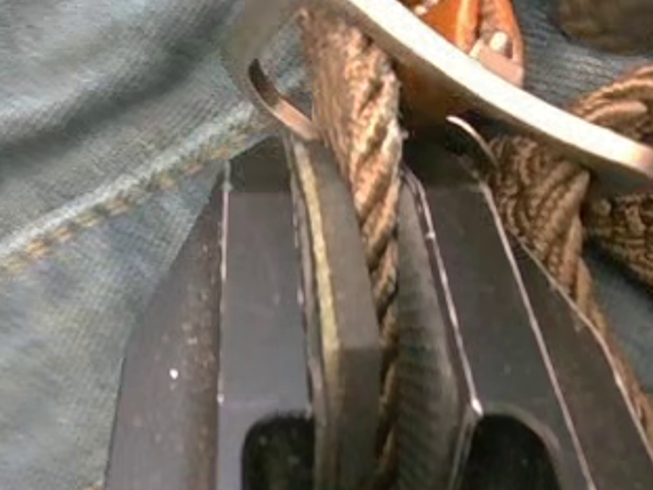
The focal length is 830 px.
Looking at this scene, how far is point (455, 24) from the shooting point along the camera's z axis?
0.076 meters

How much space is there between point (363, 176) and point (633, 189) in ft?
0.101

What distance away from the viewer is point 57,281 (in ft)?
0.368

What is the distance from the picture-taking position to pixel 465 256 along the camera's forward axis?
67 mm

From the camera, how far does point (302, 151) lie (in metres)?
0.075

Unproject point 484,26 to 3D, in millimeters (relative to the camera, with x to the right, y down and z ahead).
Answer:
(15, -21, 77)

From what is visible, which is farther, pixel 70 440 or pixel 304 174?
pixel 70 440

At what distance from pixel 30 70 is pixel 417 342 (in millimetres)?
73

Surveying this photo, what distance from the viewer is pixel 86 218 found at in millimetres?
112

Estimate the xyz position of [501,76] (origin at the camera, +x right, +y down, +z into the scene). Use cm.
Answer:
(1.6, -1.6, 7.6)

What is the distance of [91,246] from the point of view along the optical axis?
0.112 m

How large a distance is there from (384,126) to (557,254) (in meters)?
0.025

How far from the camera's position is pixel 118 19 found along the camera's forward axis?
10.8 centimetres

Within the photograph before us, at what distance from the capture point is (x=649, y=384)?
10.4cm

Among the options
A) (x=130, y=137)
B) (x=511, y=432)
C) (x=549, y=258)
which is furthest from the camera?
(x=130, y=137)

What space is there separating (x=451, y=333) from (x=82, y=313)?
0.065 meters

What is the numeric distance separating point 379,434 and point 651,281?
4.4 cm

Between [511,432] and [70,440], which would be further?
[70,440]

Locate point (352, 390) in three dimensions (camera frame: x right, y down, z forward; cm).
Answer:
(0.2, 1.1, 6.4)

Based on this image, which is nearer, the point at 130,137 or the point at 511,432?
the point at 511,432

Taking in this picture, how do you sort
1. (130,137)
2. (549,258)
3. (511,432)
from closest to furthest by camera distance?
(511,432) → (549,258) → (130,137)

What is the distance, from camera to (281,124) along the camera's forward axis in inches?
3.60
